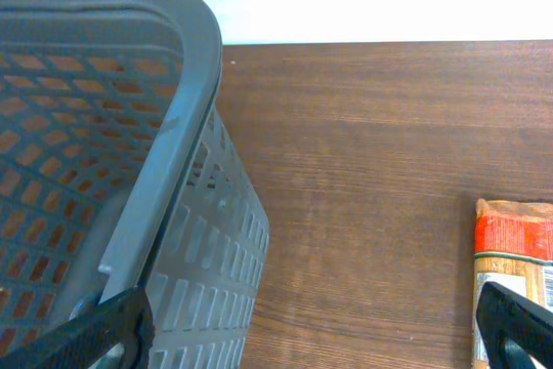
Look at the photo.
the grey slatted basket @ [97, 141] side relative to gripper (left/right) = left
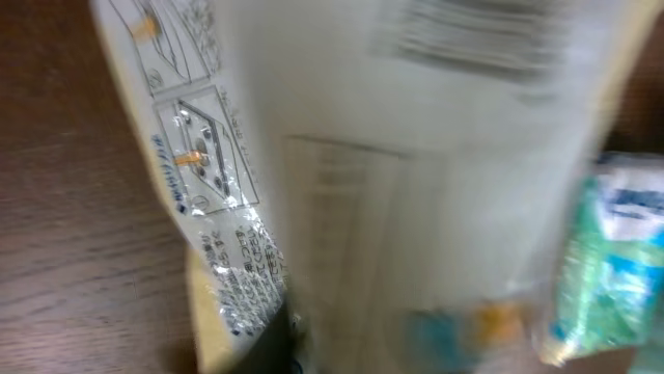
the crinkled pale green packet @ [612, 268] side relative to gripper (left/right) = right
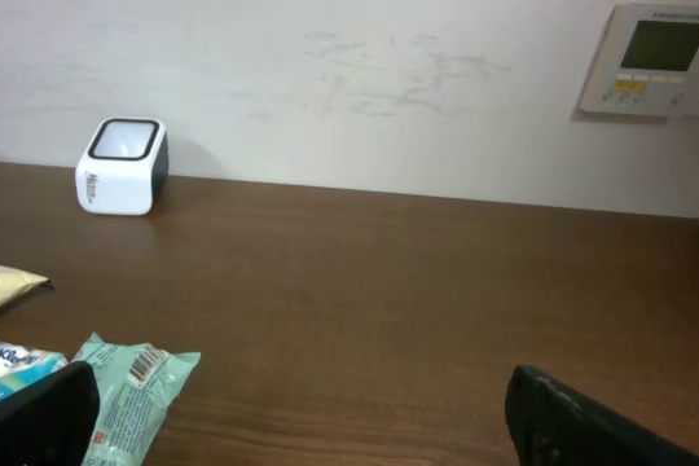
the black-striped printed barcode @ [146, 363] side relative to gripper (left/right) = left
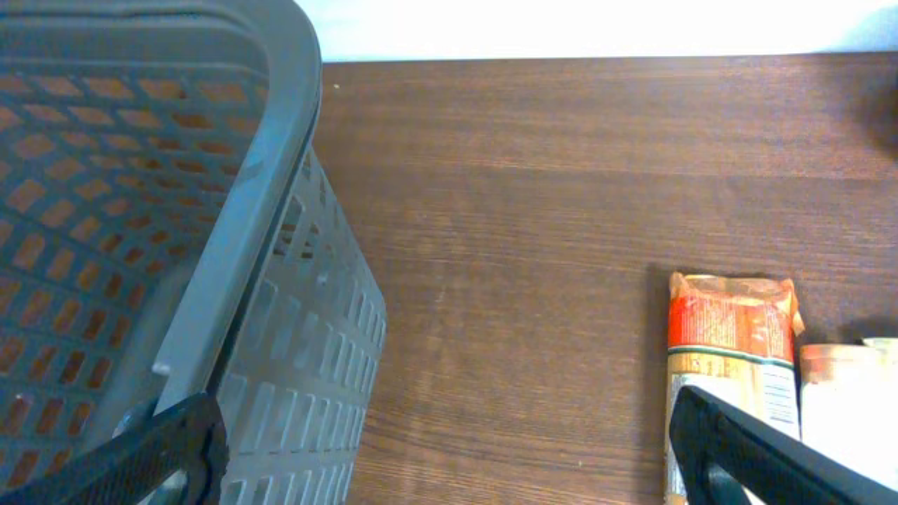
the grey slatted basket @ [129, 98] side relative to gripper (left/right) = left
